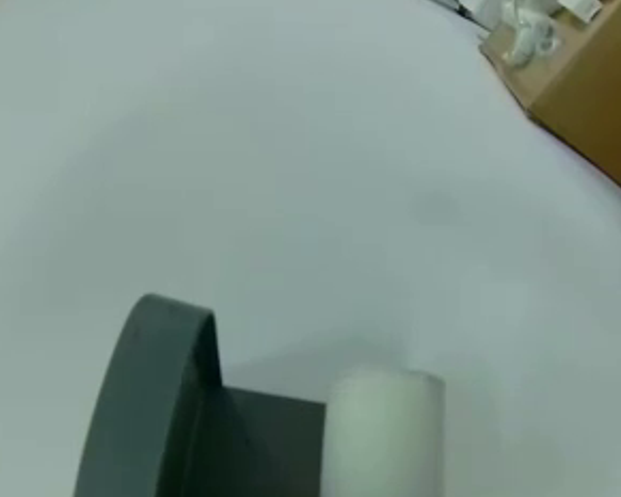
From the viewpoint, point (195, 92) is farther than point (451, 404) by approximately 186 mm.
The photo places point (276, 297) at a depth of 215 mm.
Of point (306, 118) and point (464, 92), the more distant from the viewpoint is point (464, 92).
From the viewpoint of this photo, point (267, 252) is 238 mm away.
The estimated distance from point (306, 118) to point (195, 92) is 126 mm.
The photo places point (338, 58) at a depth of 527 mm.
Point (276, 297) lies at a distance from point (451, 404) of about 139 mm.
